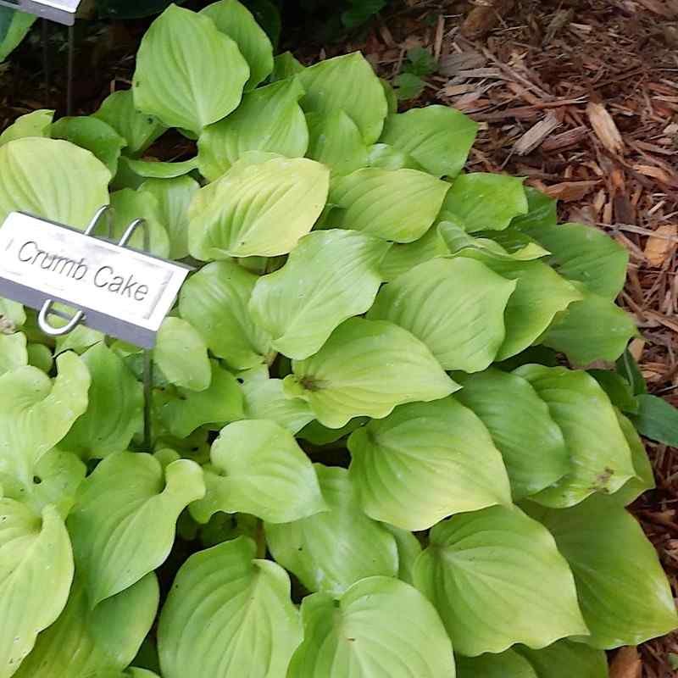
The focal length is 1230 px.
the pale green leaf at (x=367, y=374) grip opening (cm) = 5.1
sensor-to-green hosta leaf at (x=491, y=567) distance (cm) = 60.0
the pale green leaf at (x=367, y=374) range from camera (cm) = 61.8
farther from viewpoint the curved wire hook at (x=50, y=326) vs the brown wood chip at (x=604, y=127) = brown wood chip
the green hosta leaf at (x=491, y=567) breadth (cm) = 7.3
